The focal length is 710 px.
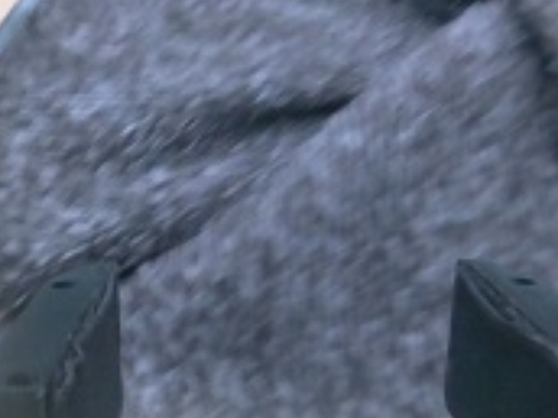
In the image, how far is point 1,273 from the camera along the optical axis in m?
0.15

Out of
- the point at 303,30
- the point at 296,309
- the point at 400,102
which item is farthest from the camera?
the point at 303,30

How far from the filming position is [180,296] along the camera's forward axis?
156 millimetres

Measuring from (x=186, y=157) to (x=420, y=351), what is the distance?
0.07m

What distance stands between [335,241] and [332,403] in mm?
38

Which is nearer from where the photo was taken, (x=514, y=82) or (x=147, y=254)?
(x=147, y=254)

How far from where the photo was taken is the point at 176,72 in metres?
0.19

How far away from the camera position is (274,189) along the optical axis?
169 mm

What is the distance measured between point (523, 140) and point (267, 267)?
0.237 feet

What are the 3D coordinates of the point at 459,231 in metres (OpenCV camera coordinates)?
(0.042, 0.006, 0.169)

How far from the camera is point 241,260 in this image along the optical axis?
16.0cm

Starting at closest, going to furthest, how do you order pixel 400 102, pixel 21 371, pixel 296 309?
pixel 21 371, pixel 296 309, pixel 400 102

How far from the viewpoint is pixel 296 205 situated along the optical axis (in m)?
0.17

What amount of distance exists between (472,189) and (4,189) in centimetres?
11.2

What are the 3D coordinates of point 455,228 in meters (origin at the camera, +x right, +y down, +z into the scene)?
(0.041, 0.005, 0.169)

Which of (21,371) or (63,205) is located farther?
(63,205)

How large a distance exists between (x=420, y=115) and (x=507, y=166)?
0.081 ft

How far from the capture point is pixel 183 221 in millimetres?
165

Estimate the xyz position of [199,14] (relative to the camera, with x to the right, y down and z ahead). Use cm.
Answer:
(-2.4, -5.8, 21.5)

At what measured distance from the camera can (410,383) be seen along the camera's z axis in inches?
5.80

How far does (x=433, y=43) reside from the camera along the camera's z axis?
19.2cm

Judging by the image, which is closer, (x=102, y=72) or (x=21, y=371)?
(x=21, y=371)

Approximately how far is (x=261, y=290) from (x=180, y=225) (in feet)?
0.08
